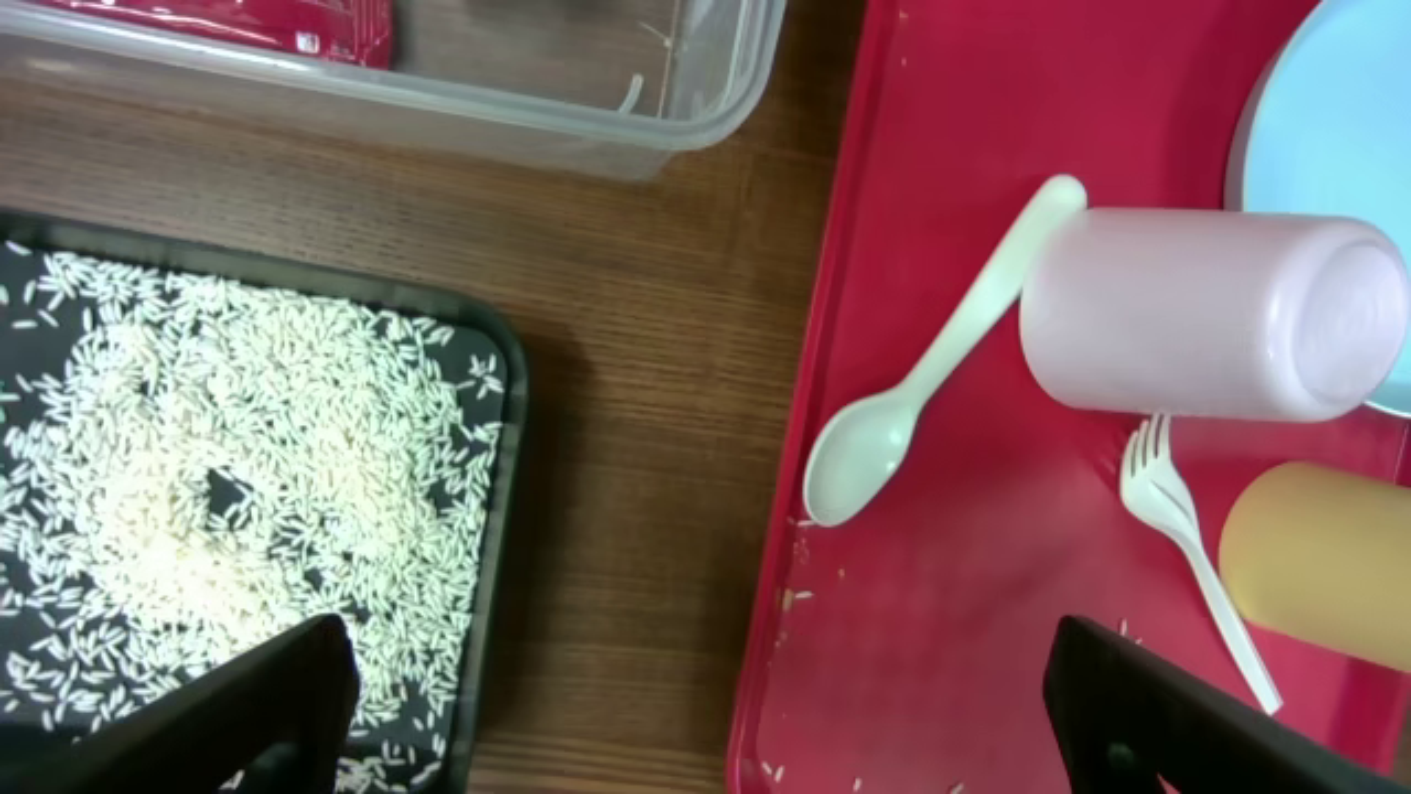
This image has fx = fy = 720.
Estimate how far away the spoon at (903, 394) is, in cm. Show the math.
Physical span: about 15.9 cm
Edges: (809, 513), (1076, 178)
Apparent span = sqrt((1076 - 809)^2 + (513 - 178)^2) = 428 px
Depth = focal length * physical span / apparent span = 720 * 15.9 / 428 = 26.7 cm
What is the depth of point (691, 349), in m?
0.255
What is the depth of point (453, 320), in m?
0.235
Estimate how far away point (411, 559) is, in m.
0.239
